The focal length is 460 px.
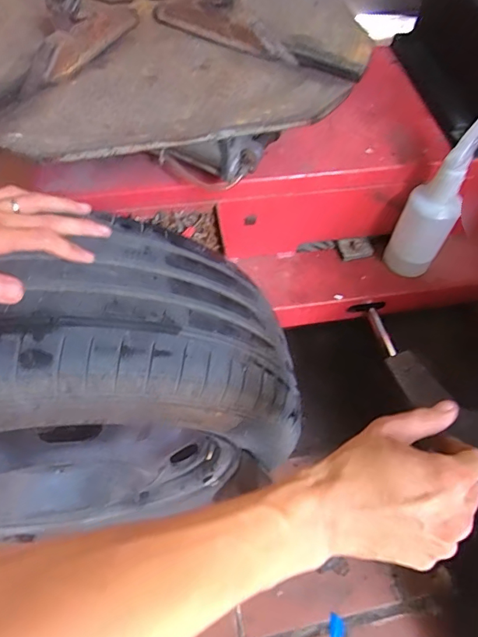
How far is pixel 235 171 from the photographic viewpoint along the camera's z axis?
2.180 feet

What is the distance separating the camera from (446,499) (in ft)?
1.02

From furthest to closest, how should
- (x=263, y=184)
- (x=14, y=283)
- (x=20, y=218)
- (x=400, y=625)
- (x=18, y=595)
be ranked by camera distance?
(x=400, y=625) > (x=263, y=184) > (x=20, y=218) > (x=14, y=283) > (x=18, y=595)

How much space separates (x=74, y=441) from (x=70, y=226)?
25.1cm

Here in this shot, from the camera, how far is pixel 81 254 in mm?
440

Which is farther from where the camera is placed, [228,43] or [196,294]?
[228,43]

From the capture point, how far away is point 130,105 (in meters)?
0.53

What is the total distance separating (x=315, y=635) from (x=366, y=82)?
106.4 cm

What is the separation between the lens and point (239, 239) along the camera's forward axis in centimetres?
84.3

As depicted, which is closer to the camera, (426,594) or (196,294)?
(196,294)

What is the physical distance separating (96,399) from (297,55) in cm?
51.8

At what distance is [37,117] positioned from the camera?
51.8 cm

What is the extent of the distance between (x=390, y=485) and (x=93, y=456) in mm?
375

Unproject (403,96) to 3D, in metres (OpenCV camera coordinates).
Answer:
(0.319, -0.432, 0.890)

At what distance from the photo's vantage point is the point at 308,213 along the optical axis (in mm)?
815

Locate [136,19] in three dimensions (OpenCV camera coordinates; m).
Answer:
(-0.140, -0.408, 0.623)

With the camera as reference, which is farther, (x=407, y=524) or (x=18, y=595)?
(x=407, y=524)

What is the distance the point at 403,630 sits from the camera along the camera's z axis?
2.821 feet

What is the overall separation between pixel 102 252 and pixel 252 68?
32.8 centimetres

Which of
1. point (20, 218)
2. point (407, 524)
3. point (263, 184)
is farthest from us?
point (263, 184)

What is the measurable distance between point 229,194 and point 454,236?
16.79 inches

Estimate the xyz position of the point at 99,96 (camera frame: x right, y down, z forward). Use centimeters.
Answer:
(-16.4, -26.2, 54.0)

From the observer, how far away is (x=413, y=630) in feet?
2.82
